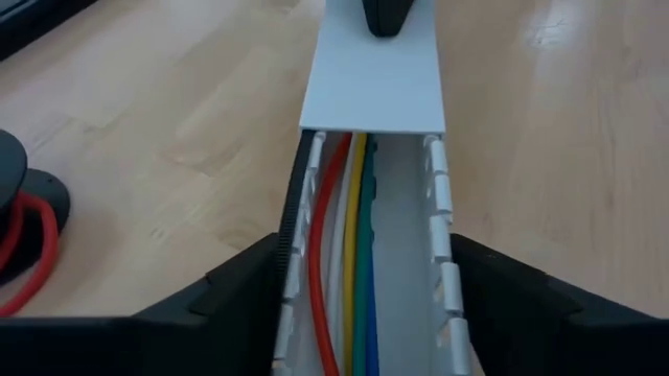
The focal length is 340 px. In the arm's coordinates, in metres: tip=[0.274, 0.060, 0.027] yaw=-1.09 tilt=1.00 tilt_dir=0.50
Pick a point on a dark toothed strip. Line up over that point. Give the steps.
Dark toothed strip: pixel (296, 209)
Where the gripper would land: (366, 271)
Gap right in the picture ≈ -0.021 m
Gap up in the picture ≈ 0.004 m
Picture right, in the arm's axes = (cos(yaw), sin(yaw)) = (cos(-1.09), sin(-1.09)) = (0.462, -0.887)
Picture up, in the arm's axes = (-sin(yaw), cos(yaw)) = (0.887, 0.462)
Move = gap right · picture right + gap up · picture up = -0.021 · (0.462, -0.887) + 0.004 · (0.887, 0.462) = (-0.006, 0.020) m
New position = tip + move = (0.274, 0.060) + (-0.006, 0.020) = (0.268, 0.080) m
Distance to move = √((-0.006)² + 0.020²) = 0.021 m
Lined up to begin with (within 0.02 m)? 0.021 ≥ 0.02, so no
